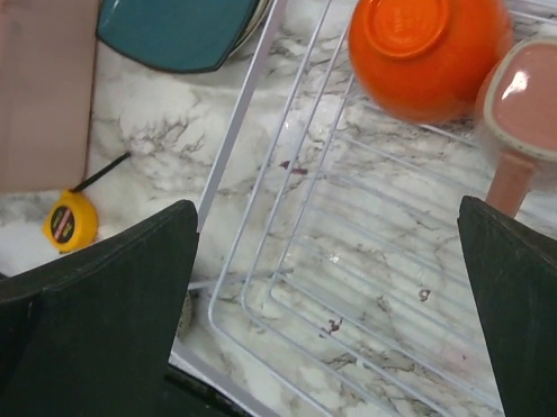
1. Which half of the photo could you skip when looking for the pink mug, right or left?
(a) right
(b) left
b
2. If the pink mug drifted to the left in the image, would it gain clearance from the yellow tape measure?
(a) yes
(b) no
b
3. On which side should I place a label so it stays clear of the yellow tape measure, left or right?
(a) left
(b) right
b
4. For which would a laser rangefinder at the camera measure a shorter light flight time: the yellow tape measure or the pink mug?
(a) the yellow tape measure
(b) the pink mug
b
